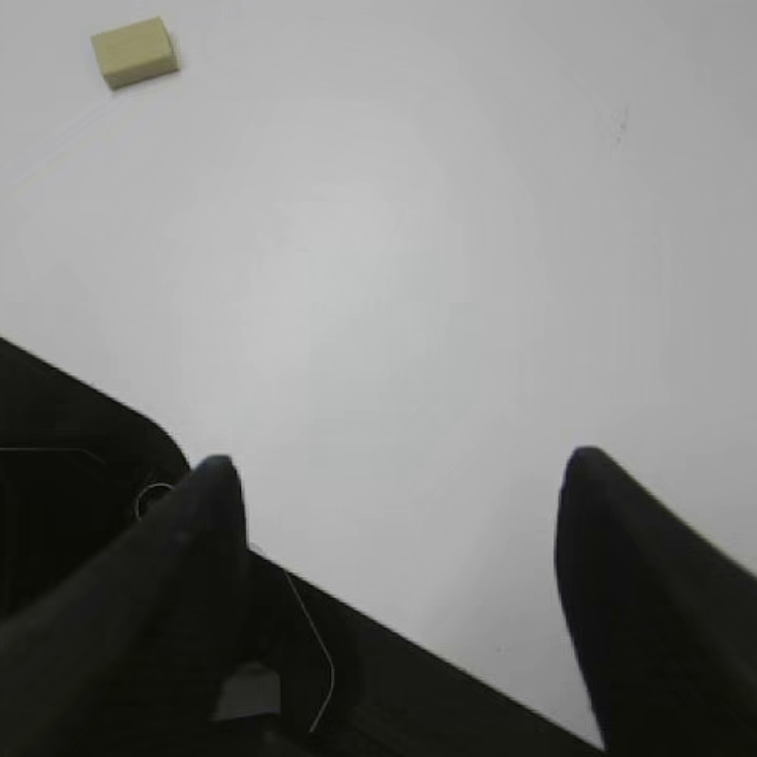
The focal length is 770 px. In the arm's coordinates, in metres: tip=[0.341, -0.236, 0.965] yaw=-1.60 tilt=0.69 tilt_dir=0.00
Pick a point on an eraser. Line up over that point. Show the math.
Eraser: pixel (136, 51)
Where the gripper would land: (408, 539)
Gap right in the image ≈ -0.114 m
Gap up in the image ≈ 0.205 m
Image right, in the arm's axes = (cos(yaw), sin(yaw)) = (cos(-1.60), sin(-1.60)) = (-0.029, -1.000)
Image up, in the arm's axes = (-sin(yaw), cos(yaw)) = (1.000, -0.029)
Move = gap right × image right + gap up × image up = -0.114 × (-0.029, -1.000) + 0.205 × (1.000, -0.029) = (0.208, 0.108) m
Target = tip + move = (0.341, -0.236) + (0.208, 0.108) = (0.549, -0.128) m
Length of the move = √(0.208² + 0.108²) = 0.234 m
Lined up before moving (within 0.02 m)? 0.234 ≥ 0.02, so no
